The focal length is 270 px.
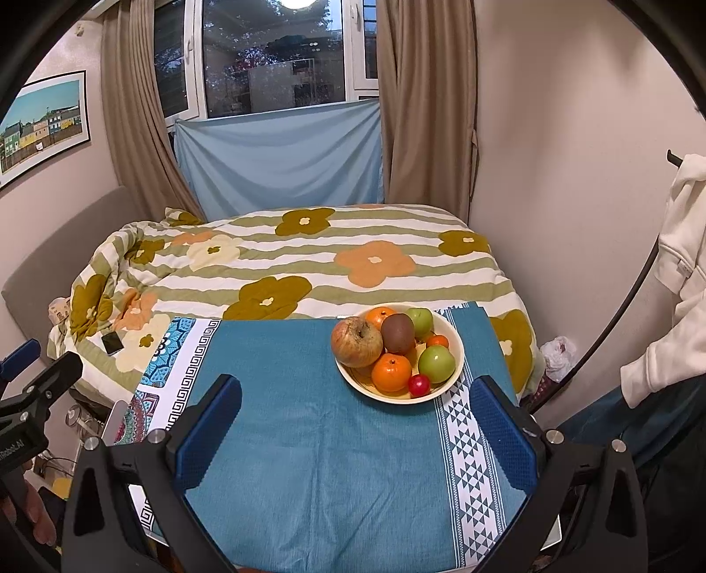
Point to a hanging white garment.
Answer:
[679, 273]

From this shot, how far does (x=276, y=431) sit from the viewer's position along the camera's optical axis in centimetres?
33.4

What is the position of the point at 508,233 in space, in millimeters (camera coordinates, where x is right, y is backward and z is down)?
(702, -1057, -308)

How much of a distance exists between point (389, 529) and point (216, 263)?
1079 mm

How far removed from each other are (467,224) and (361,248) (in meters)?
0.81

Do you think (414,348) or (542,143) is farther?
(542,143)

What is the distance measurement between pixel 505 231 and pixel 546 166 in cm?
41.2

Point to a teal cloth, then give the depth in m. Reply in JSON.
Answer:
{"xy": [317, 440], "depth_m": 0.326}

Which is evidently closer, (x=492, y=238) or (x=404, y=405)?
(x=404, y=405)

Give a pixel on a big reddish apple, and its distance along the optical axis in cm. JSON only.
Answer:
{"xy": [357, 341], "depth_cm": 34.9}

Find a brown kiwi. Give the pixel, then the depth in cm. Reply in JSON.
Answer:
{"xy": [396, 333], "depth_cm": 37.7}

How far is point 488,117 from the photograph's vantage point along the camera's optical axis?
0.99 m

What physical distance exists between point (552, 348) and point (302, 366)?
808mm

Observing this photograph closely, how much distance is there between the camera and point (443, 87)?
104.2 cm

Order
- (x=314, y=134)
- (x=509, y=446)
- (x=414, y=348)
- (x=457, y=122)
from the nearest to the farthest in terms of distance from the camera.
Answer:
(x=509, y=446) → (x=414, y=348) → (x=457, y=122) → (x=314, y=134)

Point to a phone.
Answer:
(112,344)

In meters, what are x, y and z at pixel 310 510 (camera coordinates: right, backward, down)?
(-0.051, -0.250, 0.250)

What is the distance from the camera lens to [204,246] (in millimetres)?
1093

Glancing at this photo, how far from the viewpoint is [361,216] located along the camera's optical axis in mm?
1229

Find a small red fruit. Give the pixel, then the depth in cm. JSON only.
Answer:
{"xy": [418, 385], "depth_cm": 34.5}

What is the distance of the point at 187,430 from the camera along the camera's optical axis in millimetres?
67

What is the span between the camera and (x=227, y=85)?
1085 millimetres

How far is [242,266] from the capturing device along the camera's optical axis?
100.7cm
